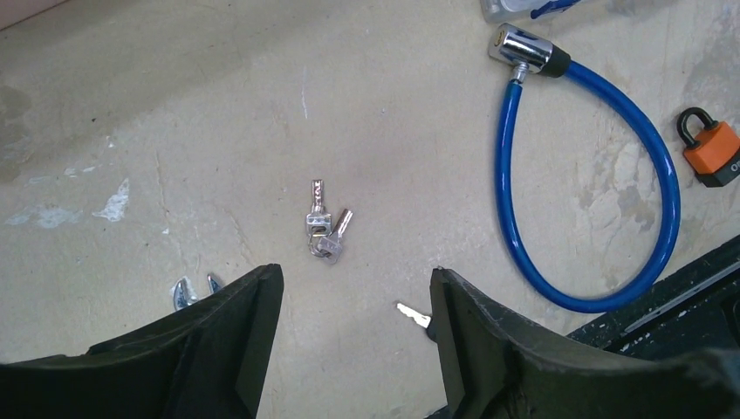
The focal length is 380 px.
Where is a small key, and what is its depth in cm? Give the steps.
Location: (330, 243)
Edge pixels: (324, 259), (345, 209)
Size in pixels = √((345 - 324)² + (259 - 209)²) = 54 px
Real size ≈ 4.0 cm
Depth = focal length × real size / size in pixels = 380 × 4.0 / 54 = 28.1 cm
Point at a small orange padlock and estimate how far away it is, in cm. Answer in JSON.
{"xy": [713, 147], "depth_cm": 32.5}
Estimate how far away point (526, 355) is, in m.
0.065
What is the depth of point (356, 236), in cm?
28.1
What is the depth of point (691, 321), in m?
0.356
